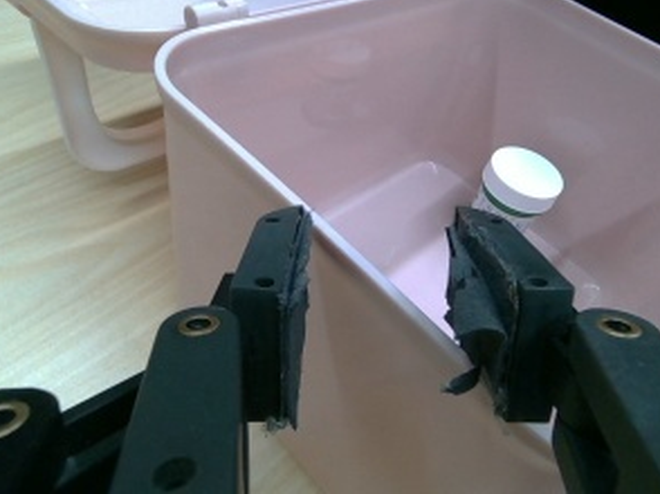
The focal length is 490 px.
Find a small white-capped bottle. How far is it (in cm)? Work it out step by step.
Pixel: (519, 178)
Edge pixels: (483, 181), (562, 181)
Size in pixels = 562 − 483 = 79 px
Real size ≈ 4.3 cm
Depth = focal length × real size ÷ size in pixels = 490 × 4.3 ÷ 79 = 26.7 cm
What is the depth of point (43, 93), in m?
0.303
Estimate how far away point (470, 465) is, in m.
0.091
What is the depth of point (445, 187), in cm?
32.2
